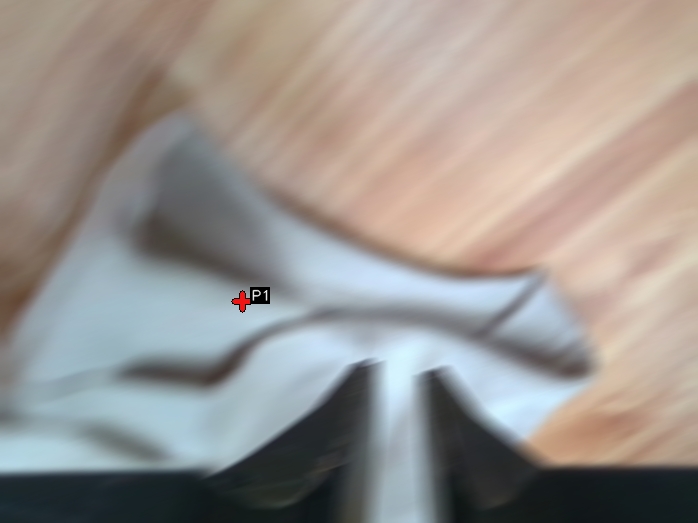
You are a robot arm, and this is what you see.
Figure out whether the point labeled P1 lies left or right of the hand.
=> left
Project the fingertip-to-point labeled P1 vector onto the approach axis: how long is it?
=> 46 millimeters
